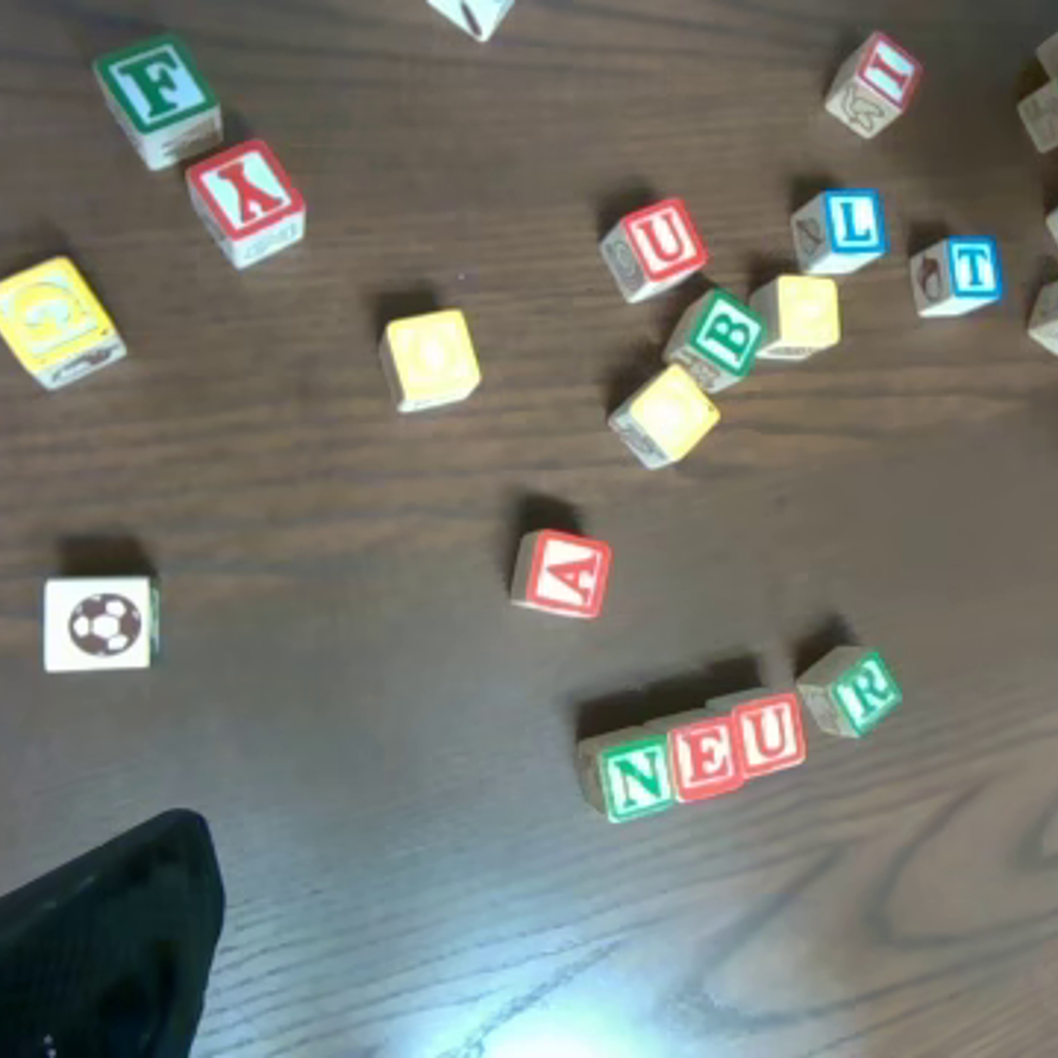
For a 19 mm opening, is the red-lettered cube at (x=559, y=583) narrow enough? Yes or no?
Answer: No
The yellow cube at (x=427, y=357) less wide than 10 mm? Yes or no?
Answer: No
